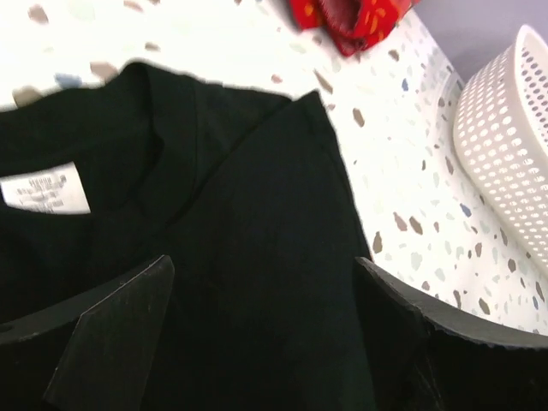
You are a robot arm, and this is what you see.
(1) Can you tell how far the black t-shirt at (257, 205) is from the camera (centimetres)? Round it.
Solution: 20 cm
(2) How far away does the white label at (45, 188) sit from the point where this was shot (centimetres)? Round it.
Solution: 15 cm
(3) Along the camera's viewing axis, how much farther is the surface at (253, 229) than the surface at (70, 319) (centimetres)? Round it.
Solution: 12 cm
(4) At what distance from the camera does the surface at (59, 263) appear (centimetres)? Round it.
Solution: 14 cm
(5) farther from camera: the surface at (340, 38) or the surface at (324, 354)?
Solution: the surface at (340, 38)
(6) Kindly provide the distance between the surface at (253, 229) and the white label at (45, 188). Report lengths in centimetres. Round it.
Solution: 10 cm
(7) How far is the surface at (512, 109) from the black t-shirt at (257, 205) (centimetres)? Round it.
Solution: 29 cm
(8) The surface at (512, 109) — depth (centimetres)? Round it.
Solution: 32 cm
